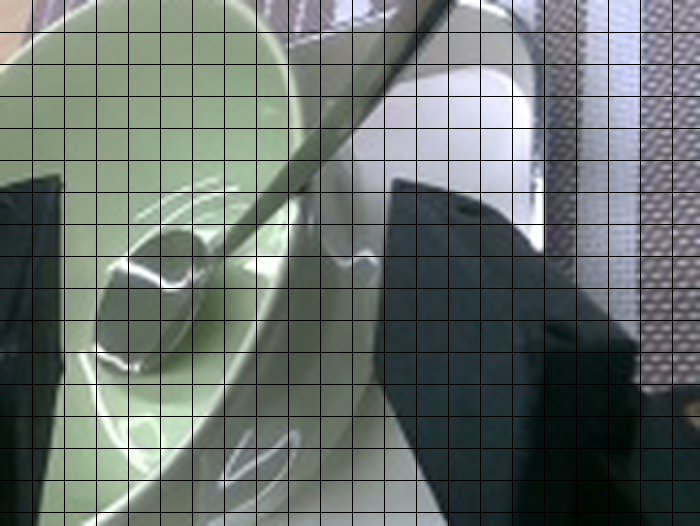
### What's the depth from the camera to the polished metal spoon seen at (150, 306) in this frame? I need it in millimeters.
225 mm

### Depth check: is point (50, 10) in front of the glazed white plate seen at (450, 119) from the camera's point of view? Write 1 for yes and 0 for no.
0

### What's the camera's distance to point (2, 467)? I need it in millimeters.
72 mm

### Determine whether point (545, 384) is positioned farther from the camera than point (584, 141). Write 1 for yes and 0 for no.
0

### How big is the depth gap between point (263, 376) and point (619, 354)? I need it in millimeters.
70 mm

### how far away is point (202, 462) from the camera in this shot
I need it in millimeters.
148 mm

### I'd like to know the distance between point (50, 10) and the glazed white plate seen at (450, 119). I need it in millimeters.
197 mm

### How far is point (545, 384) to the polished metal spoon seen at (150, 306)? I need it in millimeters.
162 mm

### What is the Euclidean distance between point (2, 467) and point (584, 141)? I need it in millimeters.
160 mm

